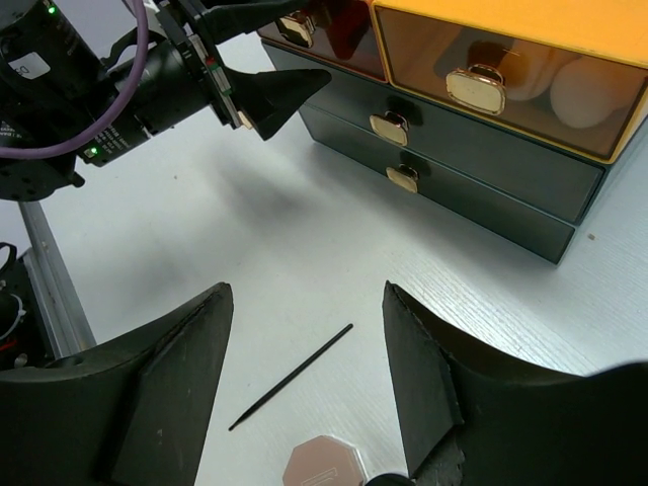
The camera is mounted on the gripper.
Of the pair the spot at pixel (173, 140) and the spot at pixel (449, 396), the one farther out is the spot at pixel (173, 140).
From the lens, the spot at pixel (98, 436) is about 6.2 centimetres away.
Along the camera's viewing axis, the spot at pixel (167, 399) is 8.9 centimetres out.
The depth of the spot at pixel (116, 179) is 63.3 centimetres.
